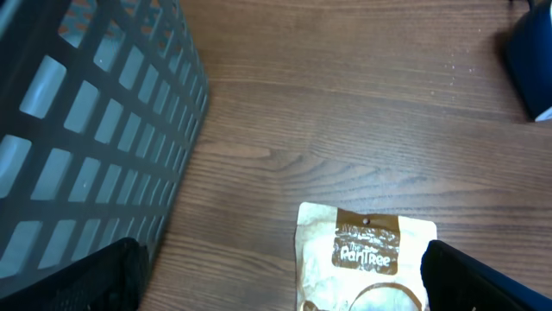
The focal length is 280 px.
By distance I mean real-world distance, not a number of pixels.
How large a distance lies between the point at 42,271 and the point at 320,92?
316mm

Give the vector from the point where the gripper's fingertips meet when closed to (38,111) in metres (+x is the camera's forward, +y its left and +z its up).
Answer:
(0.031, 0.108, 0.054)

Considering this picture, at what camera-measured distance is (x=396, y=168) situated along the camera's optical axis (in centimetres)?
33.3

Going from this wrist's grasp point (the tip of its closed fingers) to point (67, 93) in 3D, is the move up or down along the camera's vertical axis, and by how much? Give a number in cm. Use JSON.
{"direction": "up", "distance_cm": 6.5}

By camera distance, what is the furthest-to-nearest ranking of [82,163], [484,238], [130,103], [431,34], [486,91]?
[431,34] → [486,91] → [484,238] → [130,103] → [82,163]

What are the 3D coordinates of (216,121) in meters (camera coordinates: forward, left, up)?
(0.364, 0.078, 0.045)

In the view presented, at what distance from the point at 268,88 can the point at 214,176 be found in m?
0.134

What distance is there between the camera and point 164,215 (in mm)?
305

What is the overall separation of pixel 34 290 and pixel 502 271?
15.48 inches

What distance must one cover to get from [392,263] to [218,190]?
0.712 feet

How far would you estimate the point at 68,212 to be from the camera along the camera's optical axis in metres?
0.161

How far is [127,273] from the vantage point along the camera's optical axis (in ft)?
0.287

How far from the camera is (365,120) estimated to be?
13.75 inches

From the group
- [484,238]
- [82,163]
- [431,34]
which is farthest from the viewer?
[431,34]

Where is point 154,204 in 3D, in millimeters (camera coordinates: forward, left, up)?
(270, 118, -46)

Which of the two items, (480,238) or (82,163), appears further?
(480,238)

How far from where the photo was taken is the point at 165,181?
284mm

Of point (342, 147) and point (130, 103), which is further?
point (342, 147)

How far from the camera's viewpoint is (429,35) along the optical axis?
0.368 m

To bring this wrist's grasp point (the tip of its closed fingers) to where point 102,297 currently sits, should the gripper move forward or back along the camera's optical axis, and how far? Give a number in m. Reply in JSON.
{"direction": "back", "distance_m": 0.018}

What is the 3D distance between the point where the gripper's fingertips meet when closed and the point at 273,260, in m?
0.241

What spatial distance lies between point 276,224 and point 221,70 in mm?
216

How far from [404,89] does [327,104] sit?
99 millimetres

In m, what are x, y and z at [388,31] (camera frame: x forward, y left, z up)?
(0.374, -0.150, 0.167)

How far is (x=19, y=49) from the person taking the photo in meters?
0.113

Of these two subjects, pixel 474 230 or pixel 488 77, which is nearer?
pixel 474 230

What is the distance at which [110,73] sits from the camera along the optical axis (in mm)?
166
